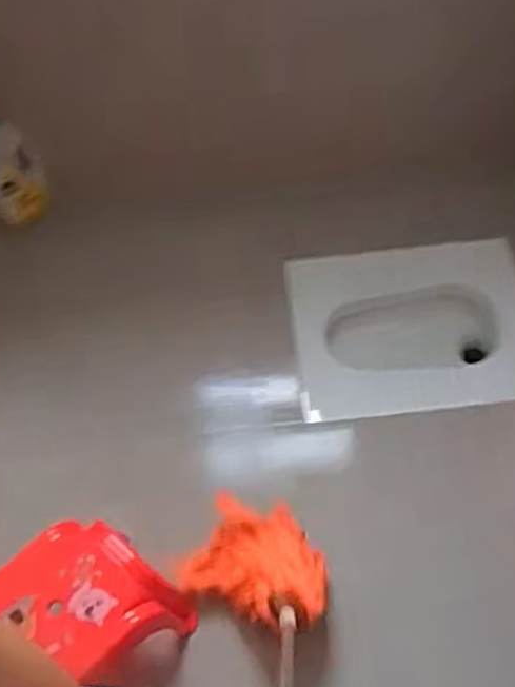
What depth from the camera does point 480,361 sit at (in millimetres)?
1754

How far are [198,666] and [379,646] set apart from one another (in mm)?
357

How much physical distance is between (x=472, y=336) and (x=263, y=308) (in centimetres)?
55.0

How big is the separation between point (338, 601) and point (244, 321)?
31.74 inches

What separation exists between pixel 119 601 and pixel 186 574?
0.205 meters

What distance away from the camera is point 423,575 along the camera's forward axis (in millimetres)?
1425

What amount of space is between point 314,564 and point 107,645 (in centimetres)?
39.8

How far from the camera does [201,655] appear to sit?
1.418 meters

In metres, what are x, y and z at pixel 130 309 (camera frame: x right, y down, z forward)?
(-0.323, -0.081, 2.010)

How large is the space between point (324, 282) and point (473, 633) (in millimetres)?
941

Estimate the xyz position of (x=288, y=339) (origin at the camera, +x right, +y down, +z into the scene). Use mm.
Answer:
(79, -5, 1906)

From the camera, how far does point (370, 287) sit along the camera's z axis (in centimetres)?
191.9

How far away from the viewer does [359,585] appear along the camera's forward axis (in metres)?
1.461

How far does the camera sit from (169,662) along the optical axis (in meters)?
1.431

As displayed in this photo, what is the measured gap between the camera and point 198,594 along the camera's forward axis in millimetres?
1453

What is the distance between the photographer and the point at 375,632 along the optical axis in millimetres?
1423

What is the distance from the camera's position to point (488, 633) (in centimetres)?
135.1

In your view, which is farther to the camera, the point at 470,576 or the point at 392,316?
the point at 392,316

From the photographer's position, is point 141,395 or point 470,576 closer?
point 470,576

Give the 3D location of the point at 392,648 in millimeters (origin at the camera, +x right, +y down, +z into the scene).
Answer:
(264, 598, 1404)
